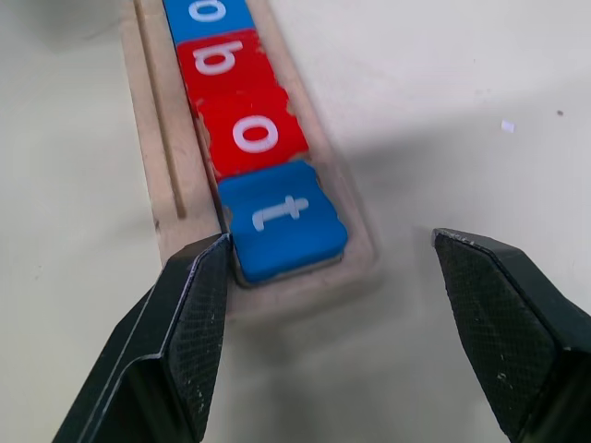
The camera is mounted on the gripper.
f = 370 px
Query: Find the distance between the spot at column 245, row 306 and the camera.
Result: The spot at column 245, row 306 is at a depth of 9.6 centimeters.
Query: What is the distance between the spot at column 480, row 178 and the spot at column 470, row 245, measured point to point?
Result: The segment joining the spot at column 480, row 178 and the spot at column 470, row 245 has a length of 4.6 centimeters.
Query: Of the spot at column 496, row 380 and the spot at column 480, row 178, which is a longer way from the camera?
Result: Comparing the spot at column 496, row 380 with the spot at column 480, row 178, the object at greater depth is the spot at column 480, row 178.
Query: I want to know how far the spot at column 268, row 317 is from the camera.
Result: Looking through the camera, the spot at column 268, row 317 is about 9.8 centimeters away.
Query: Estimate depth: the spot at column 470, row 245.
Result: The camera sees the spot at column 470, row 245 at a depth of 8.4 centimeters.
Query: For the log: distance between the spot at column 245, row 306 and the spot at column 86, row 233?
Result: Between the spot at column 245, row 306 and the spot at column 86, row 233, the distance is 5.4 centimeters.
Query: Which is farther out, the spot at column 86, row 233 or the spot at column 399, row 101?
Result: Comparing how far the spot at column 86, row 233 and the spot at column 399, row 101 are from the camera, the farther is the spot at column 399, row 101.
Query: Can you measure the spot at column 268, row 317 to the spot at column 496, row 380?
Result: The real-world distance between the spot at column 268, row 317 and the spot at column 496, row 380 is approximately 5.4 centimeters.
